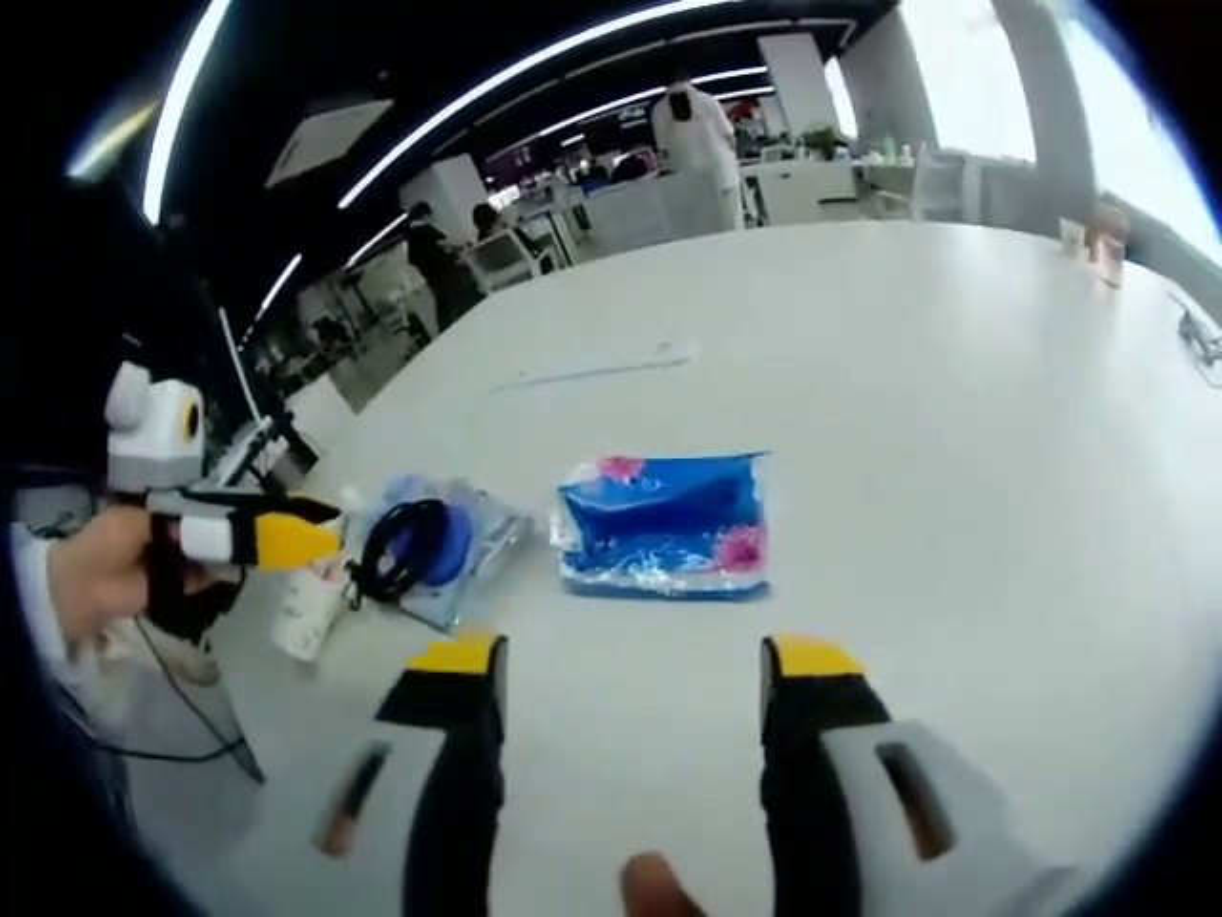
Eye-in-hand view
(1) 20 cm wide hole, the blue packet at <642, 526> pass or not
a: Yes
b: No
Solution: a
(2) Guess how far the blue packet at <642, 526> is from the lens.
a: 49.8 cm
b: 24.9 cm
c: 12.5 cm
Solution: b
